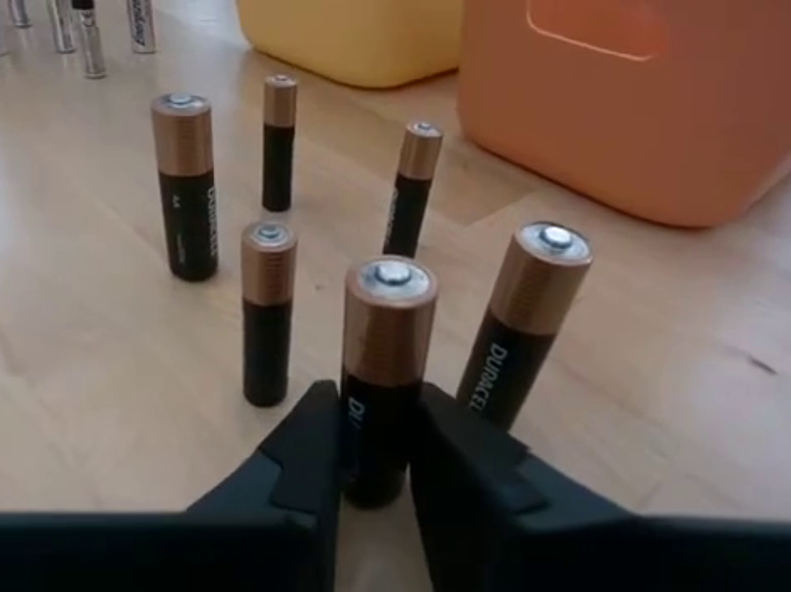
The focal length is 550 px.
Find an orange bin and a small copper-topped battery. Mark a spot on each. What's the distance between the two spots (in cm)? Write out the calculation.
Orange bin: pixel (660, 101), depth ≈ 16.8 cm
Small copper-topped battery: pixel (281, 86), depth ≈ 16.2 cm
Difference in the image plane ≈ 11.7 cm
Depth difference = 16.8 − 16.2 = 0.6 cm
Distance = √(difference in the image plane² + depth difference²) = √(11.7² + 0.6²) = 11.7 cm
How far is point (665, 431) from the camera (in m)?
0.125
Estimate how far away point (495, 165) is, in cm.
23.1
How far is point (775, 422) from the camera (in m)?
0.130
